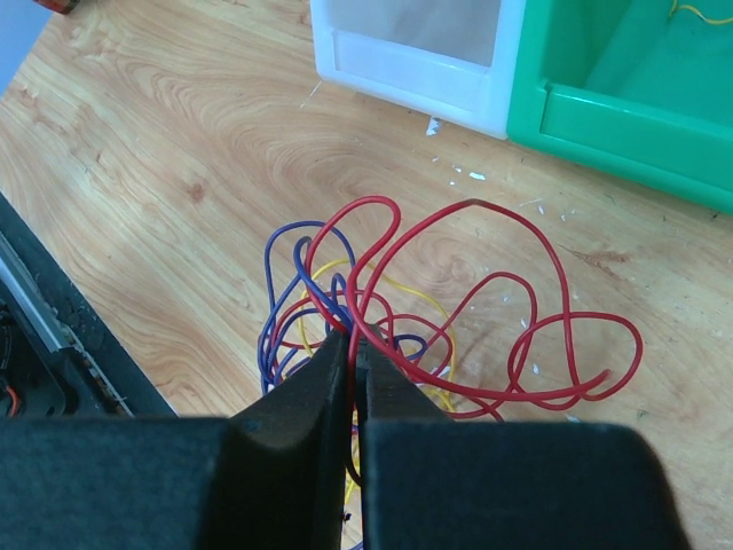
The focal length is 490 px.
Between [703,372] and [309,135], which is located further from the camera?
[309,135]

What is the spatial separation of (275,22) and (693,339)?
12.93 inches

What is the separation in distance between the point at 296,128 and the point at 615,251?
0.673ft

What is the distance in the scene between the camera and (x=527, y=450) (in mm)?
32

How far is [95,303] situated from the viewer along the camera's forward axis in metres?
0.37

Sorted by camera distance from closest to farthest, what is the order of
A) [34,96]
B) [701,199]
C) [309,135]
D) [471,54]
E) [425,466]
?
[425,466]
[701,199]
[471,54]
[309,135]
[34,96]

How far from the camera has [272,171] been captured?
31.8 cm

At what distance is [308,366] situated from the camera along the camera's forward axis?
10.7 centimetres

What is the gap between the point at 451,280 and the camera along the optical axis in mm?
244

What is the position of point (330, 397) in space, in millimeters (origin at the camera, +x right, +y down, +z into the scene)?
(-6, 22, 89)

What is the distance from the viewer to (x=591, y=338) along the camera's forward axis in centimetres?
20.8

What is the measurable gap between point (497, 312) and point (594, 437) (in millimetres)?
202

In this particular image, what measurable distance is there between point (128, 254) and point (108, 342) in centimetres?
6.5

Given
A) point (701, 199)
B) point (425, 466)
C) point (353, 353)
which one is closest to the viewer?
point (425, 466)

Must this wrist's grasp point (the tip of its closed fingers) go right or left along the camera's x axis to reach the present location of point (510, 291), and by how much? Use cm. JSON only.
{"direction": "right", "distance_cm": 7.0}

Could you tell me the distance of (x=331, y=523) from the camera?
0.07 metres

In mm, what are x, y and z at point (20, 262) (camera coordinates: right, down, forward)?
(-310, -11, 445)

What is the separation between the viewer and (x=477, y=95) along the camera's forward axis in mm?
217

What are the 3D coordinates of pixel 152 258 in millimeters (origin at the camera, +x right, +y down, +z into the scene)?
(-150, -12, 349)

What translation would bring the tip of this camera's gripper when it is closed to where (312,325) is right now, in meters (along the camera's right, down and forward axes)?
(-0.027, 0.009, 0.124)

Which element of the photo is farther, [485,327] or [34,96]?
[34,96]

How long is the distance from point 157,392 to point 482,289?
0.22 m

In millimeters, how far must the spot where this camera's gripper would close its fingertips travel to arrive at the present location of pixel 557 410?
109

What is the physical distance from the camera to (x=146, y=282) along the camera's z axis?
0.35 metres

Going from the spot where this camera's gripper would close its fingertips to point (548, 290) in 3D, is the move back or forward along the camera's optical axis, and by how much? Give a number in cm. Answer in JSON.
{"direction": "forward", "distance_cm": 7.2}

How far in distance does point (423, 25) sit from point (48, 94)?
39.1 centimetres
